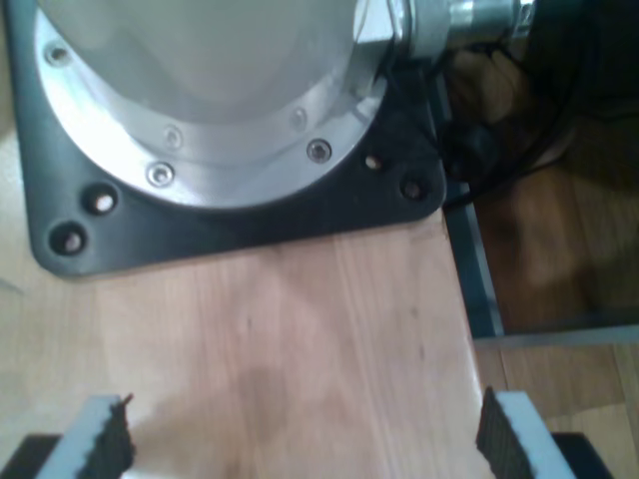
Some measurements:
Q1. Distance between the point at <225, 233> and the point at <334, 224> please
Answer in mm.
A1. 40 millimeters

Q2. Estimate how far from the lens the arm base plate at <230, 201> is. Answer in mm.
A2. 207 millimeters

Q3. hey which is further back, the point at <237, 40> or the point at <225, 233>
A3. the point at <225, 233>

Q4. depth from camera for the point at <447, 347>
Answer in mm.
A4. 221 millimeters

Q5. Is the point at <92, 189> nearer than 300 millimeters to the camera or not?
A5. yes

Q6. Please tell me the depth of the point at <463, 326> as seen from the camera. Answer in mm.
A6. 223 millimeters

